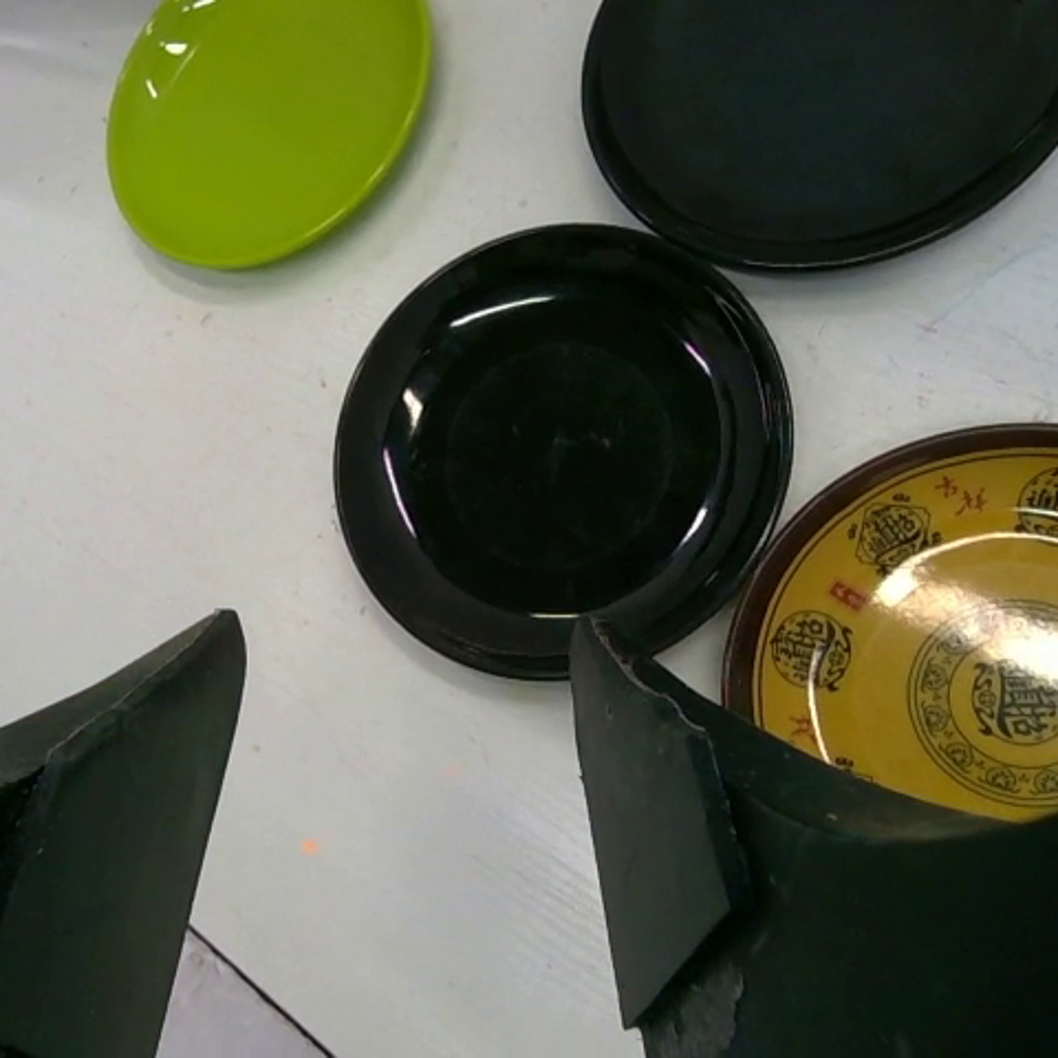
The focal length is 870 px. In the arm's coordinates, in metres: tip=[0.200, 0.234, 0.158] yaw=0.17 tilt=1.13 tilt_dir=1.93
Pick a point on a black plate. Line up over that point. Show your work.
Black plate: at (565, 428)
Where the gripper would land: (588, 678)
Gap right in the picture ≈ -0.004 m
Gap up in the picture ≈ 0.083 m
Picture right, in the arm's axes = (cos(yaw), sin(yaw)) = (cos(0.17), sin(0.17)) = (0.986, 0.169)
Picture up, in the arm's axes = (-sin(yaw), cos(yaw)) = (-0.169, 0.986)
Move = gap right × picture right + gap up × picture up = -0.004 × (0.986, 0.169) + 0.083 × (-0.169, 0.986) = (-0.018, 0.081) m
Target = tip + move = (0.200, 0.234) + (-0.018, 0.081) = (0.182, 0.315) m
Distance to move = √((-0.018)² + 0.081²) = 0.083 m
Lined up to begin with (within 0.02 m)? 0.083 ≥ 0.02, so no
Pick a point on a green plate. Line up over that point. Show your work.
Green plate: at (261, 115)
Where the gripper would land: (588, 678)
Gap right in the picture ≈ -0.128 m
Gap up in the picture ≈ 0.233 m
Picture right, in the arm's axes = (cos(yaw), sin(yaw)) = (cos(0.17), sin(0.17)) = (0.986, 0.169)
Picture up, in the arm's axes = (-sin(yaw), cos(yaw)) = (-0.169, 0.986)
Move = gap right × picture right + gap up × picture up = -0.128 × (0.986, 0.169) + 0.233 × (-0.169, 0.986) = (-0.166, 0.208) m
Target = tip + move = (0.200, 0.234) + (-0.166, 0.208) = (0.034, 0.442) m
Distance to move = √((-0.166)² + 0.208²) = 0.266 m
Lined up to begin with (within 0.02 m)? 0.266 ≥ 0.02, so no
